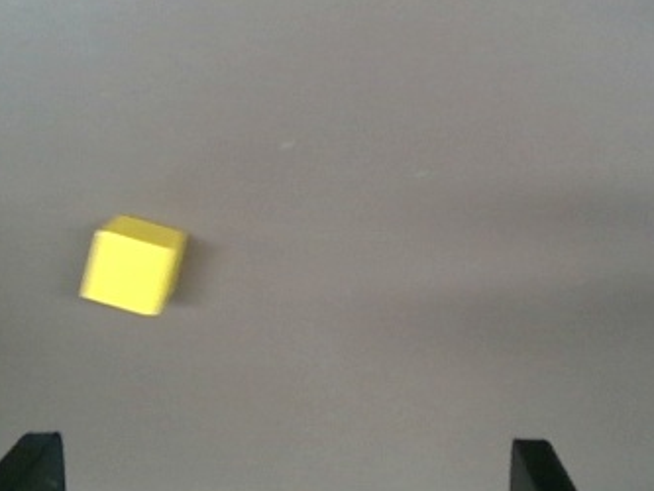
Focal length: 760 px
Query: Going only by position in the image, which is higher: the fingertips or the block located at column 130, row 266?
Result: The block located at column 130, row 266.
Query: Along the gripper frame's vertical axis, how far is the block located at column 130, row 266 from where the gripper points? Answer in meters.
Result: Down by 0.036 m.
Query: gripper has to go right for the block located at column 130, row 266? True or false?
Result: False.
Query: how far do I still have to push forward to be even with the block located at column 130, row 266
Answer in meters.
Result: 0.342 m.
